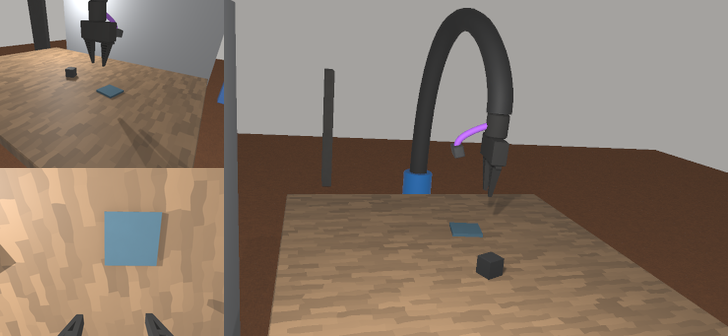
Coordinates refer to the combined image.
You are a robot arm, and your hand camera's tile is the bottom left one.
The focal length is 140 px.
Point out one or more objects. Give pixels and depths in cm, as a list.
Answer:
- tile [131, 238]: 17.7 cm

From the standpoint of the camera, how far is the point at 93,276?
0.199m

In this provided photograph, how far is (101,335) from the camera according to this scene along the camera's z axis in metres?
0.230

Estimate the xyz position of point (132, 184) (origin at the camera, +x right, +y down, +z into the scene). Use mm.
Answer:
(24, -79, 166)

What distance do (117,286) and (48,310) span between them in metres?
0.113

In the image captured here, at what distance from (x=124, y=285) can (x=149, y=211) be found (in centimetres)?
10.7

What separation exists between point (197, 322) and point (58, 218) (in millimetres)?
260

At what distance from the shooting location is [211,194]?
0.556 feet

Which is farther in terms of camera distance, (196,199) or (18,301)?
(18,301)

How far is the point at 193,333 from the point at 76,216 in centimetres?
25.7

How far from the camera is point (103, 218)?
0.580ft

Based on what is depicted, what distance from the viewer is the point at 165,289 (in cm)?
20.6

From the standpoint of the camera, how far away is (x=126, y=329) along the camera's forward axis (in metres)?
0.227

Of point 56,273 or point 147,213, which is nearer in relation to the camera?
point 147,213

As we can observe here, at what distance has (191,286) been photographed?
8.07 inches

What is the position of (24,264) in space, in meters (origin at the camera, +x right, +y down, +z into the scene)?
(-0.121, 0.017, 0.194)

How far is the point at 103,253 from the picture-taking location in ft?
0.623
